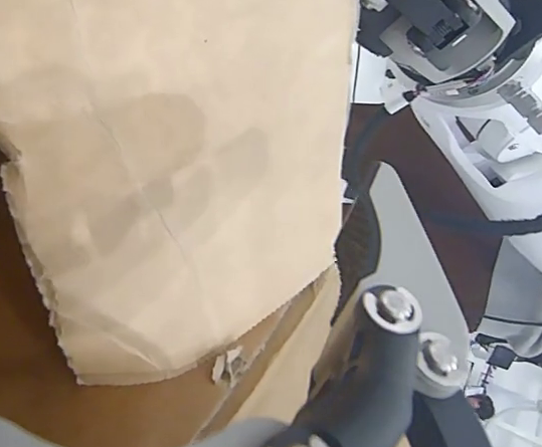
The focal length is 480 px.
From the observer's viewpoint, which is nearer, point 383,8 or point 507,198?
point 383,8

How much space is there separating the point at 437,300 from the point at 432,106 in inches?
9.87

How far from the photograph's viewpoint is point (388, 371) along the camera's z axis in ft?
0.282

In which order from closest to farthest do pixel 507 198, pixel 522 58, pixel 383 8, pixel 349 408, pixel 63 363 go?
pixel 349 408 < pixel 63 363 < pixel 383 8 < pixel 522 58 < pixel 507 198

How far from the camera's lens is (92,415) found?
0.153m

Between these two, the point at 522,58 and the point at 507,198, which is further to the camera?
the point at 507,198

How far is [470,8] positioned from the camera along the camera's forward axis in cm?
19.0

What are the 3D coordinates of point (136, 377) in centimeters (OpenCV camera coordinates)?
(-4.3, 5.0, 15.8)

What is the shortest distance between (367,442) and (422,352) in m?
0.025

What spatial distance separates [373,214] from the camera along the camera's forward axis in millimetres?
117

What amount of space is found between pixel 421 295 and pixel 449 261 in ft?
2.494

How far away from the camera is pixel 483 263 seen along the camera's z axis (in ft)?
2.636

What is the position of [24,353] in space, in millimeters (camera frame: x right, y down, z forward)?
(-89, 50, 168)

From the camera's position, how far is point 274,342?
0.185 meters

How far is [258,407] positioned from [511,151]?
9.90 inches

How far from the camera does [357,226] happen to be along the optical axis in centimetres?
12.2

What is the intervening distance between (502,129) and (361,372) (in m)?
0.281

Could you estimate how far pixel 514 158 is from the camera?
0.357m

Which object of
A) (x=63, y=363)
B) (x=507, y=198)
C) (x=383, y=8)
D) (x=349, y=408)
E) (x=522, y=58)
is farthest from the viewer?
(x=507, y=198)

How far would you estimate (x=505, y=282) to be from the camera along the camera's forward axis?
2.570 ft

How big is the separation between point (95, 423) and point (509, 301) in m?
0.734

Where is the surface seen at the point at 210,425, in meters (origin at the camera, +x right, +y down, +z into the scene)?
(-0.019, 0.063, 0.161)
